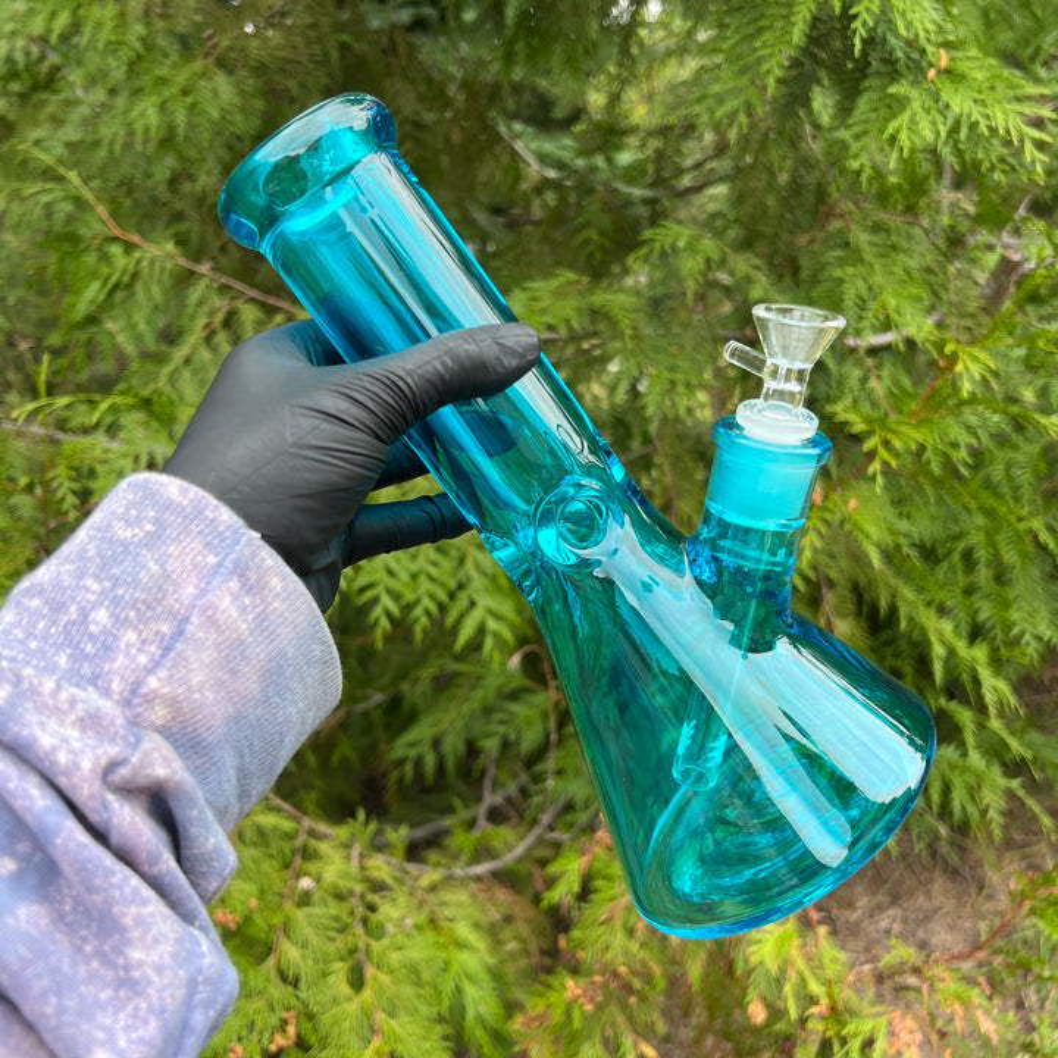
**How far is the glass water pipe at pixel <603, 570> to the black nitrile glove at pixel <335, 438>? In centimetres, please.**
9.2 centimetres

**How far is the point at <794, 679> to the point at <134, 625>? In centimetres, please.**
18.7 centimetres

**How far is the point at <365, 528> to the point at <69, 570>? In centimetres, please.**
16.5 centimetres

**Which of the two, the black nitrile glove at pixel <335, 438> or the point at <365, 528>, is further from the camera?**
the point at <365, 528>

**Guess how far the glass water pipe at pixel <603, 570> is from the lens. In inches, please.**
13.9 inches

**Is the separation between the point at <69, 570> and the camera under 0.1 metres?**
no

